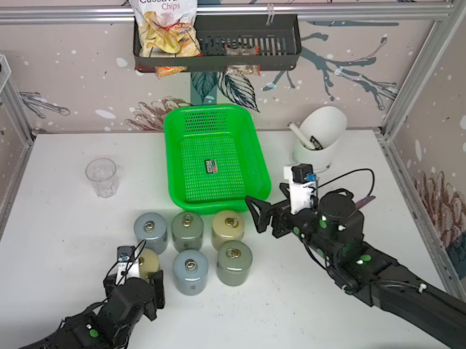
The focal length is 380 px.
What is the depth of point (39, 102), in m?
1.188
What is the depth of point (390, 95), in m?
1.205
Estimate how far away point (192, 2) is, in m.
0.858
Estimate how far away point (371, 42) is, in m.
1.062
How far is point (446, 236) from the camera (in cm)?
100.3
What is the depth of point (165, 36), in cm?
86.7
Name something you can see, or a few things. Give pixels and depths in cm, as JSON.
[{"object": "white spoon in holder", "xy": [314, 142], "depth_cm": 113.5}, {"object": "small snack packet in basket", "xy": [241, 68], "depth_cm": 90.5}]
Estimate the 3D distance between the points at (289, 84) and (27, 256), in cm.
89.5
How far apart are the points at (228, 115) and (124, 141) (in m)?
0.347
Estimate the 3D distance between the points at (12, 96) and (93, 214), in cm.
44.4
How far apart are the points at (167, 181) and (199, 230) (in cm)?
15.8
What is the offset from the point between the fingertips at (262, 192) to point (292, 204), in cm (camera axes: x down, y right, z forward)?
1.6, 3.7, -10.0
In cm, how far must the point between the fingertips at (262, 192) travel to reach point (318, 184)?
15.6
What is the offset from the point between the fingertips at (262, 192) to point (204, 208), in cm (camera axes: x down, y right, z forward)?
5.1, -12.0, 12.7
